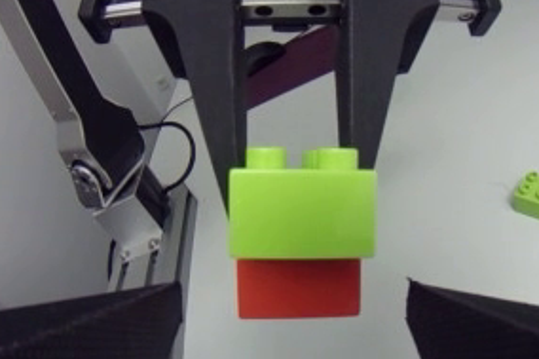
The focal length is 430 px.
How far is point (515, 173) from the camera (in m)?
0.356
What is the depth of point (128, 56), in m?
2.767
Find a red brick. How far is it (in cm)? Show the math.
Location: (297, 287)
Edge pixels: (236, 290), (359, 288)
Size in the image = √((359 − 236)² + (290 − 288)²) = 123 px
True size ≈ 3.1 cm
Distance = focal length × true size / size in the image = 430 × 3.1 / 123 = 10.8 cm
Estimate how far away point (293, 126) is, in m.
0.591
